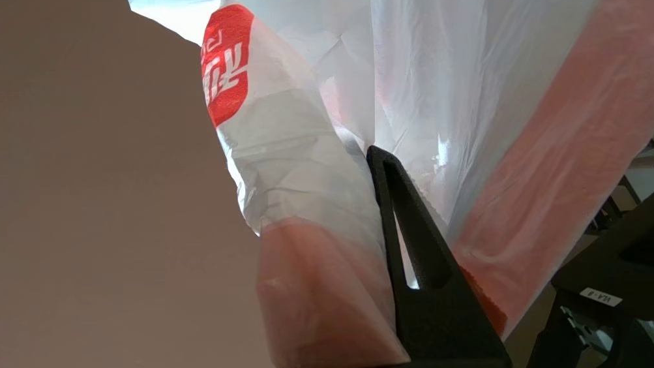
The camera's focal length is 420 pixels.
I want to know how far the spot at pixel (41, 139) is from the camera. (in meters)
Its depth is about 0.745 m.
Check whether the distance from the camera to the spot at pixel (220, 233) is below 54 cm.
no
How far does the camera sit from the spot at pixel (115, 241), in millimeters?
Maybe 752 mm.
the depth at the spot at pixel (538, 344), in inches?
That's 15.4 in.
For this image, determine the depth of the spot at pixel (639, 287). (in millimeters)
Roughly 337 mm from the viewpoint.
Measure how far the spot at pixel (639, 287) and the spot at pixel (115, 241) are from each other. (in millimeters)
About 753 mm.
